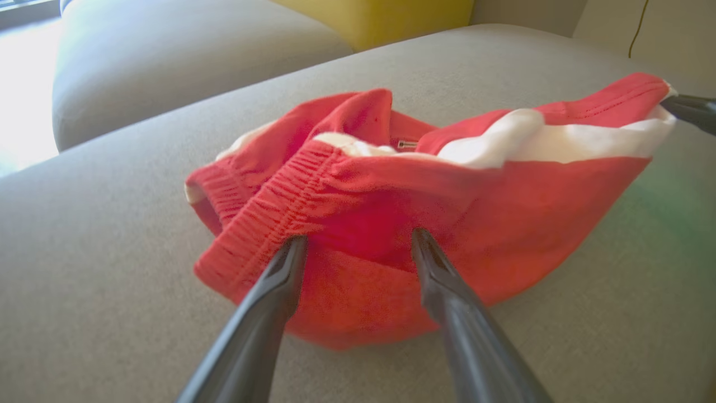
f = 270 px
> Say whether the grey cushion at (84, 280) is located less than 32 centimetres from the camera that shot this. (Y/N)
Y.
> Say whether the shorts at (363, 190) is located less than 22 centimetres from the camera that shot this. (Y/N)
Y.
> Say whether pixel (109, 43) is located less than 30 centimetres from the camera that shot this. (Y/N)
N.
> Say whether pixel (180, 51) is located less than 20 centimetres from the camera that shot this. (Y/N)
N.
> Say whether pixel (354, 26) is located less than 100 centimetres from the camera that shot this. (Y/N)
Y.
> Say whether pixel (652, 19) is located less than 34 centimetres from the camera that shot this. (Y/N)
N.
